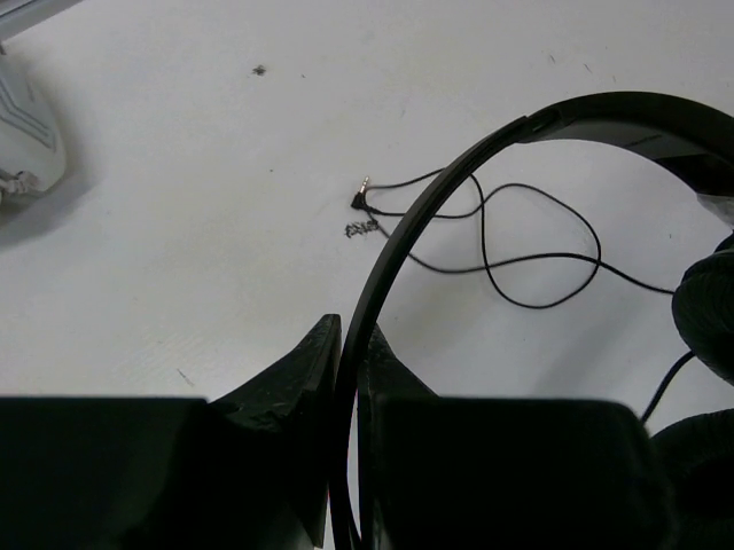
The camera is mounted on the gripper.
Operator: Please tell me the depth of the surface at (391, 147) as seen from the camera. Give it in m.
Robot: 0.388 metres or so.
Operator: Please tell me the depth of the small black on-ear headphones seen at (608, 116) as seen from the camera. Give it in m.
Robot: 0.112 metres or so.
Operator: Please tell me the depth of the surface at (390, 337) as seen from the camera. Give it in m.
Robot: 0.348 metres or so.
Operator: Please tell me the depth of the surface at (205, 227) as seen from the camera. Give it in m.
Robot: 0.350 metres or so.
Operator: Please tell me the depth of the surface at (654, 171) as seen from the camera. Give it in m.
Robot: 0.418 metres or so.
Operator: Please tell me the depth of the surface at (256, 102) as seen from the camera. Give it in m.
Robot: 0.382 metres or so.
